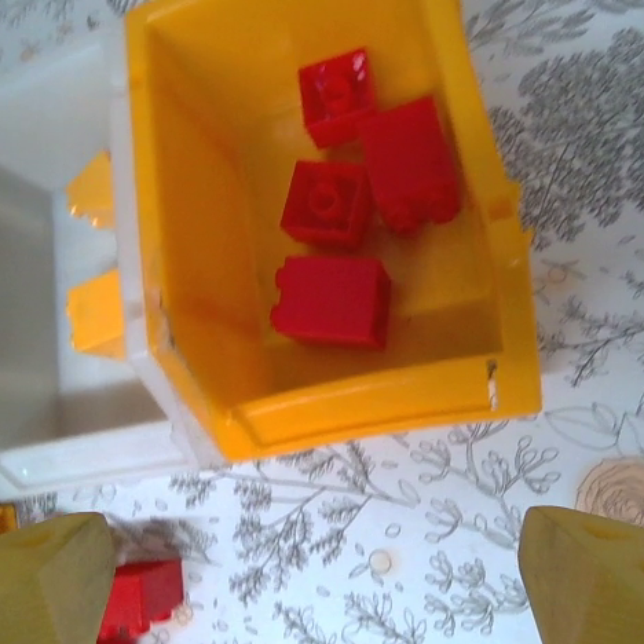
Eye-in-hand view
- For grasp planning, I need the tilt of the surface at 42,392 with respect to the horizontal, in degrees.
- 90°
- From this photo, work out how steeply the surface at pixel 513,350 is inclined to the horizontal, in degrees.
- 52°
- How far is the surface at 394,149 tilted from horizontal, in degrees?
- 1°
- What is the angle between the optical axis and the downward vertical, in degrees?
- 21°
